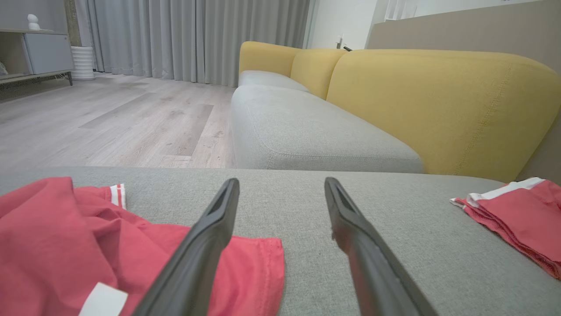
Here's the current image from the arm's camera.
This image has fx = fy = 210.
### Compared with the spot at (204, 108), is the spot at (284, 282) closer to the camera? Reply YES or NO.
YES

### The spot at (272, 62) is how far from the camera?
254.2 centimeters

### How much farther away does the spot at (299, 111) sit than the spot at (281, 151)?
26.5 centimeters

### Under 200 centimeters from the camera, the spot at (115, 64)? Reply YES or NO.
NO

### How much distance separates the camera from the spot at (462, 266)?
21.7 centimeters

